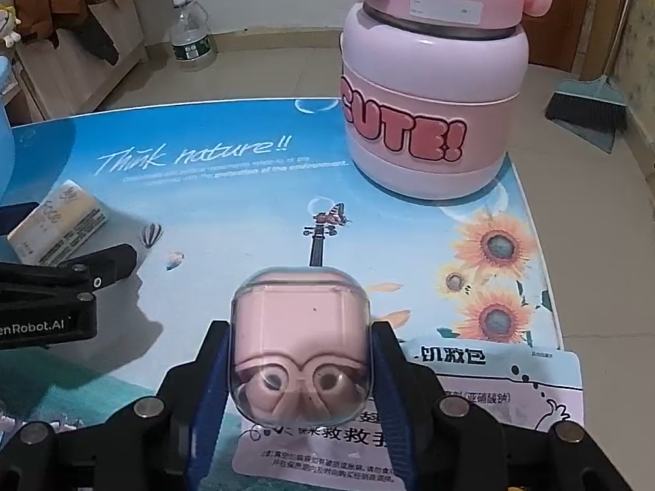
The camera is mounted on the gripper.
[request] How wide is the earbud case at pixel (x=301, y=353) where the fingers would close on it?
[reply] 0.038 m
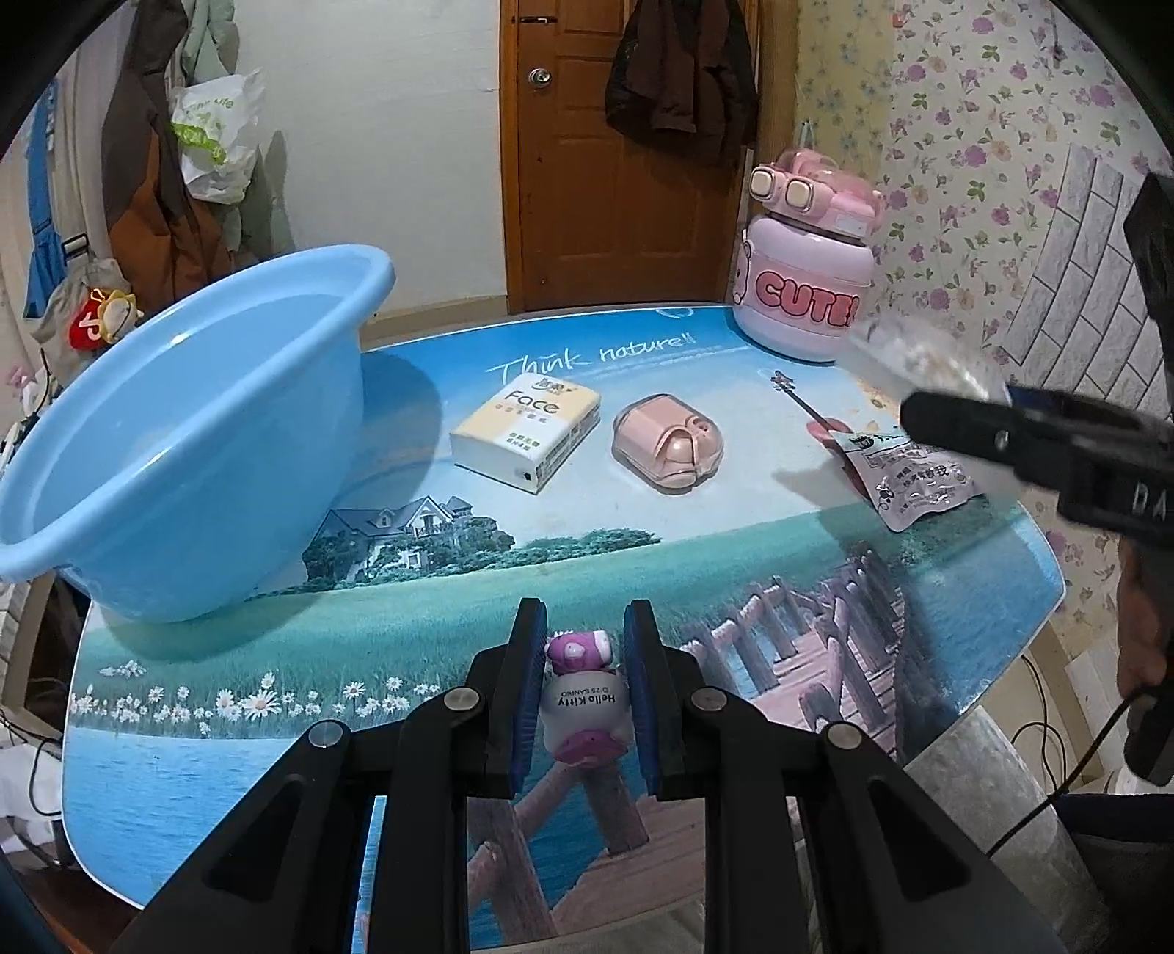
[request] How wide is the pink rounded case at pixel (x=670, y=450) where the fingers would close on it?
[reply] 0.050 m
